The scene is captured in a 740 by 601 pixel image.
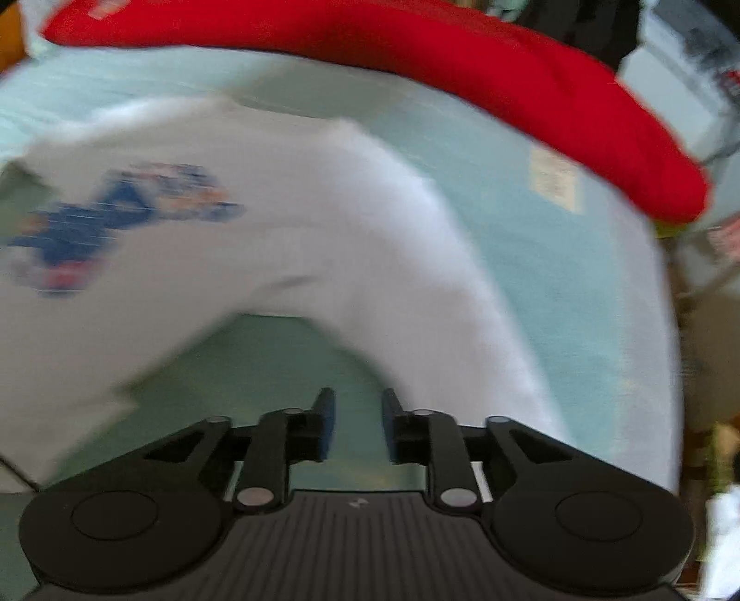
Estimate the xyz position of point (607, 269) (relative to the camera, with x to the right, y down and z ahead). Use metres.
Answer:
(0.284, -0.057, 0.325)

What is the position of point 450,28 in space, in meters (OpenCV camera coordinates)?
(0.134, -0.446, 0.378)

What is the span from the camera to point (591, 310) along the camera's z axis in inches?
11.33

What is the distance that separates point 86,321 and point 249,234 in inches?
5.50

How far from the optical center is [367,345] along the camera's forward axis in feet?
0.732

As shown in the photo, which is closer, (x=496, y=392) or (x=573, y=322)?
(x=496, y=392)

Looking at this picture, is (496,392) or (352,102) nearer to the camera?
(496,392)

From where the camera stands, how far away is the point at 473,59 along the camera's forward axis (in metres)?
0.386

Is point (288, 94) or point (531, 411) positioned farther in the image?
point (288, 94)

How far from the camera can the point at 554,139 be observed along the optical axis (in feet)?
1.375

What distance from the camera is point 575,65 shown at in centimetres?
38.3

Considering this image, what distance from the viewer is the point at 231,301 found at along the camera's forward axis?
0.707ft

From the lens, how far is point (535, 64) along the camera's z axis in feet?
1.248

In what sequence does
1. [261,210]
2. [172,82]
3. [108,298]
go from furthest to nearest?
[172,82] → [261,210] → [108,298]

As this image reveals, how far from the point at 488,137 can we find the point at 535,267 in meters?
0.218

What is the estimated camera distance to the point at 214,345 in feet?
0.659

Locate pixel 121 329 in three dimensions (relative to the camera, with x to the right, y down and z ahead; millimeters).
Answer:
(-161, 8, 188)

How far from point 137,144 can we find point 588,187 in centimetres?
59.1

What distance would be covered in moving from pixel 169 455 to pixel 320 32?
0.585 metres

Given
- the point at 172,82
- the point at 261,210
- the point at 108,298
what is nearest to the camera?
the point at 108,298

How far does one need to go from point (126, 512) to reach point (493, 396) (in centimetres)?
22.5

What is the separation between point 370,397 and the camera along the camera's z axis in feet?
0.683

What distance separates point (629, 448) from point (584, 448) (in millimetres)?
69
